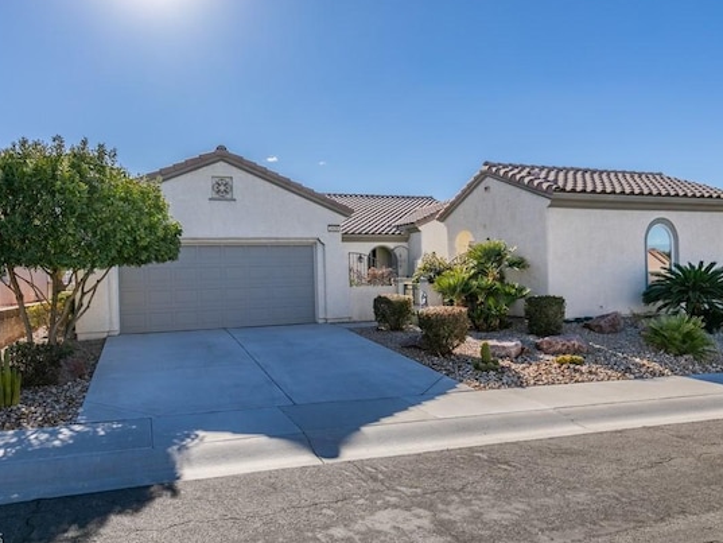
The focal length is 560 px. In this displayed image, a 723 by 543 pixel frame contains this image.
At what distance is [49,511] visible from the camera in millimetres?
4691

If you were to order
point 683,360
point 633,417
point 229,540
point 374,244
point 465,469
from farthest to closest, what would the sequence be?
point 374,244 > point 683,360 > point 633,417 > point 465,469 > point 229,540

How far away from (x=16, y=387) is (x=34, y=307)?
25.8ft

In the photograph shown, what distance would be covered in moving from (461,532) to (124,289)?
12802 millimetres

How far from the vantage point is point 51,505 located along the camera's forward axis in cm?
480

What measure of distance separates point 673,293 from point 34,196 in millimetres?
14731

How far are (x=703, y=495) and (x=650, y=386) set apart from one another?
479 centimetres

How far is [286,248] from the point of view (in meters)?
16.5

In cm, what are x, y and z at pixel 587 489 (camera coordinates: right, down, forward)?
(210, 202, 518)

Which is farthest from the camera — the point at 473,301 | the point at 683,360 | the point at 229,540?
the point at 473,301

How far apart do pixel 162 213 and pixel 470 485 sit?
26.0 ft

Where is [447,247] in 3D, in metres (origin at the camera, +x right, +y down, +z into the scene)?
(3.20, -0.90, 20.74)

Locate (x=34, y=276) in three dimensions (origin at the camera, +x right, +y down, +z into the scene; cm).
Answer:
(-1033, 17, 1752)

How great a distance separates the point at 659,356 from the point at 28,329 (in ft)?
39.7

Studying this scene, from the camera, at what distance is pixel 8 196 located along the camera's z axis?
8292mm

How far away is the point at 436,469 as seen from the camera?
18.7 feet

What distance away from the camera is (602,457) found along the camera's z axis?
6086 mm

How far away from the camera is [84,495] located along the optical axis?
198 inches

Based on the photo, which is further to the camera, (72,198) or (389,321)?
(389,321)

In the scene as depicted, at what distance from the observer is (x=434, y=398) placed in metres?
8.46

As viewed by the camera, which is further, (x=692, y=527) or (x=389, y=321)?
(x=389, y=321)

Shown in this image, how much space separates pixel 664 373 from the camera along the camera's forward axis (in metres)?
10.4

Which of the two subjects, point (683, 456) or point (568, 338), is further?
point (568, 338)
